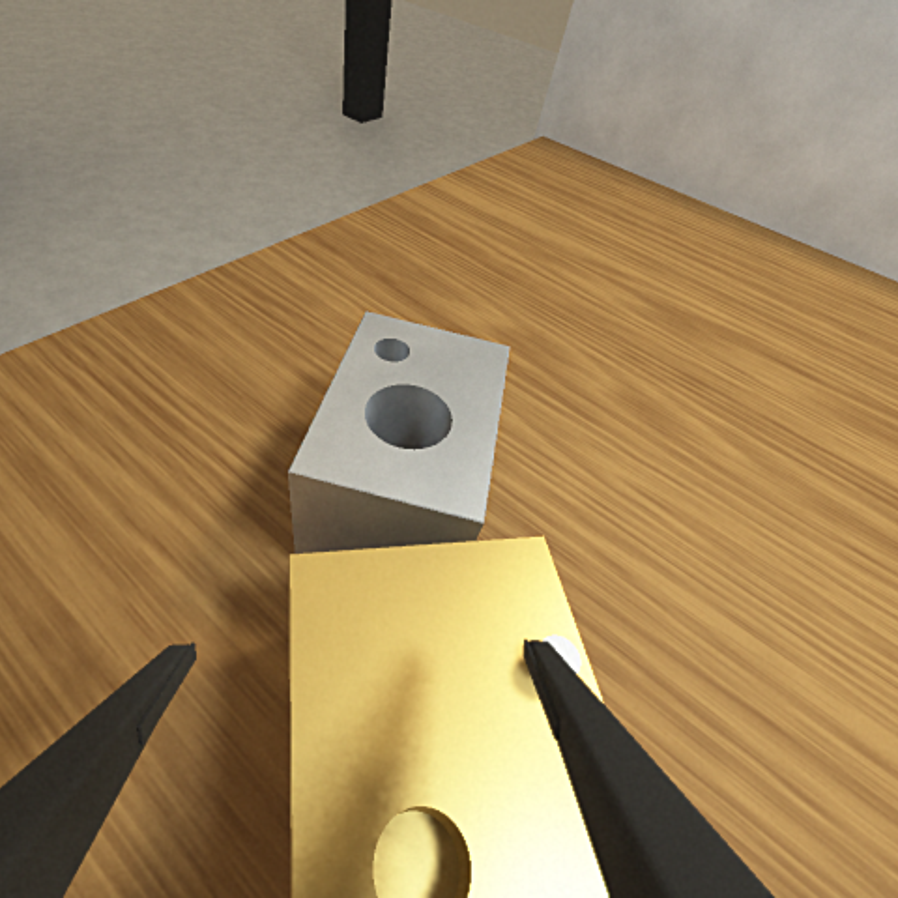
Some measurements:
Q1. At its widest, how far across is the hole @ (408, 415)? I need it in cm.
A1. 4 cm.

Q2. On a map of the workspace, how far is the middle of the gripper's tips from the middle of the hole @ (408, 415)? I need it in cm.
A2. 11 cm.

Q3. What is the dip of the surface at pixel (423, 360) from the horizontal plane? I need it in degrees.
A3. 0 deg.

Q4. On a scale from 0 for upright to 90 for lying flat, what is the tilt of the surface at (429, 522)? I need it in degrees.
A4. 0 deg.

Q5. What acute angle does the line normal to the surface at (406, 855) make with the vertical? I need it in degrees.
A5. 0 deg.

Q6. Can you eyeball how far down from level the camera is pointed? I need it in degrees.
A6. 49 deg.

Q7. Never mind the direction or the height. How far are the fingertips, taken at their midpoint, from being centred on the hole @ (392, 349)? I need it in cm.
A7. 15 cm.

